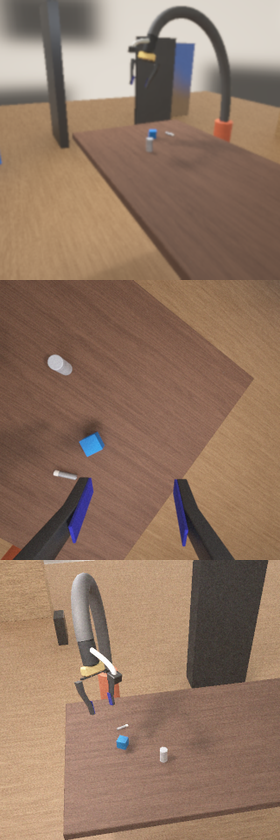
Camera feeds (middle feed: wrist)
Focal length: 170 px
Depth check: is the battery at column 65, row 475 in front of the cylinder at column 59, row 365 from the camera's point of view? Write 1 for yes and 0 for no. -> 0
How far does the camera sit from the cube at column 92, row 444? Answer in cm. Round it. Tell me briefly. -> Roughly 32 centimetres.
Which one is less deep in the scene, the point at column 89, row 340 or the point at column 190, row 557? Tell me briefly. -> The point at column 89, row 340 is closest.
